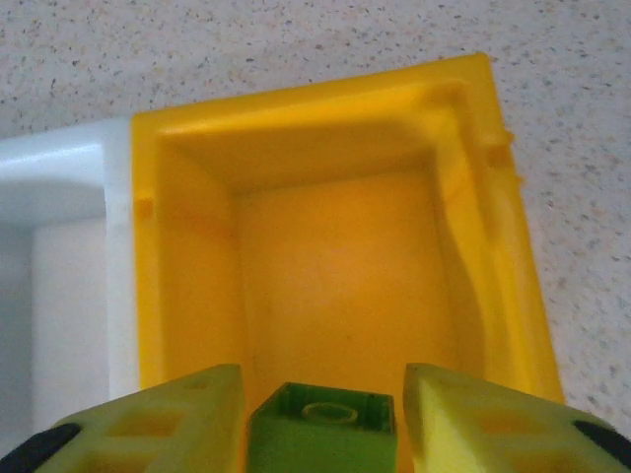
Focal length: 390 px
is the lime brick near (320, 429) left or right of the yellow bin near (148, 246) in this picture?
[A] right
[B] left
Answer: A
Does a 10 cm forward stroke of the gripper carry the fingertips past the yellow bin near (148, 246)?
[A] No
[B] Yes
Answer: B
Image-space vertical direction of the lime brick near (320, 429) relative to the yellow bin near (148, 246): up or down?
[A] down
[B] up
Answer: A
